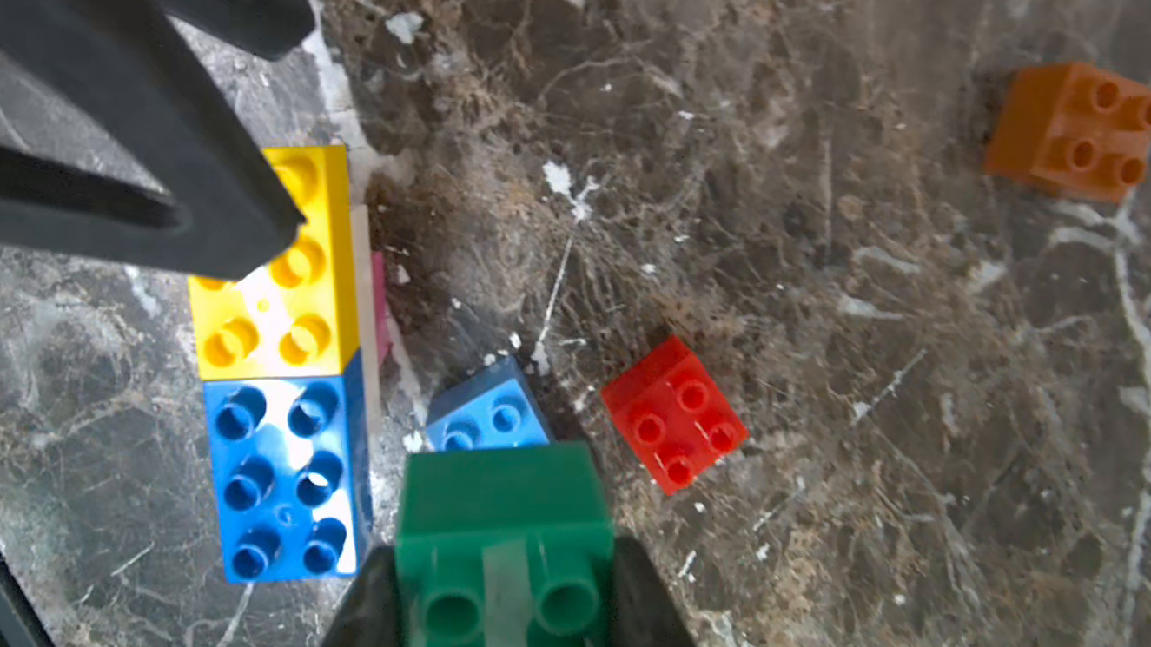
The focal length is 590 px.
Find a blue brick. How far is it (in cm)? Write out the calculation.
Position in the image: (284, 428)
Endpoints: (283, 379), (299, 579)
Size in pixels = sqrt((299 - 283)^2 + (579 - 379)^2) = 201 px
Physical size ≈ 4.6 cm
Distance = focal length * physical size / size in pixels = 590 * 4.6 / 201 = 13.5 cm
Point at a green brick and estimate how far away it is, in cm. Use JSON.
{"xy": [504, 533], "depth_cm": 8.4}
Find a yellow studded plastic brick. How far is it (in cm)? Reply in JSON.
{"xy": [278, 320], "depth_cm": 12.8}
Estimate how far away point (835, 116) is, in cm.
18.6
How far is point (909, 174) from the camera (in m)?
0.191
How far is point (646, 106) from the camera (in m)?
0.183
